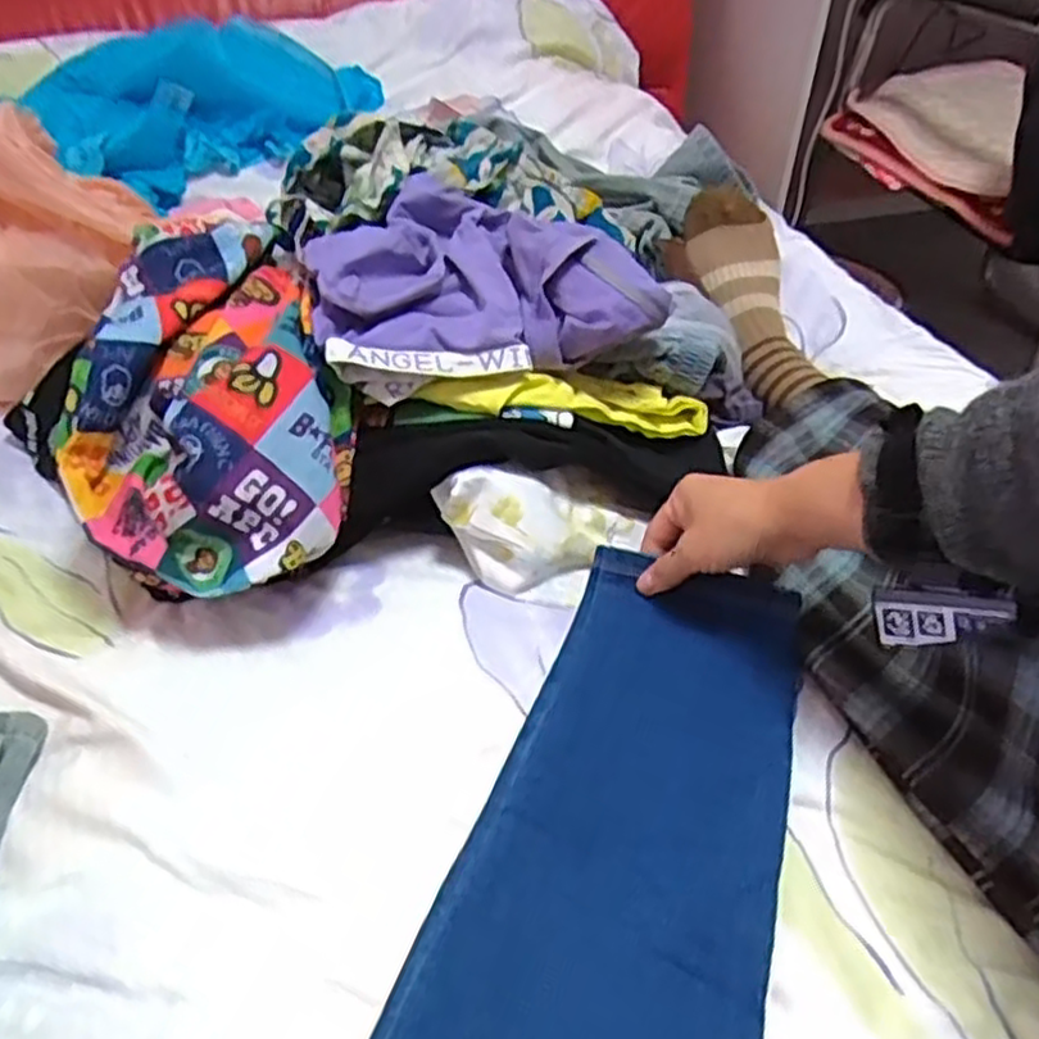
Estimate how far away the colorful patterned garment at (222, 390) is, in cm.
57.5
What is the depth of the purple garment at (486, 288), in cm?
59.5
